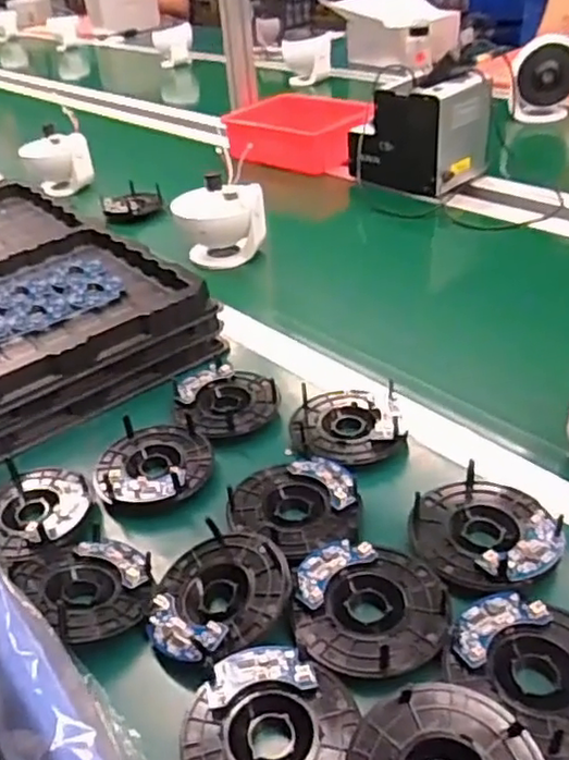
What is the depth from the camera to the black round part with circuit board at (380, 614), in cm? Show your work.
Opposite edges: (290, 615), (451, 616)
Actual size parallel to the image plane: about 10.5 cm
Apparent size = sqrt((451 - 290)^2 + (616 - 615)^2) = 161 px
Focal length: about 690 px
Distance = focal length * actual size / apparent size = 690 * 10.5 / 161 = 45.0 cm
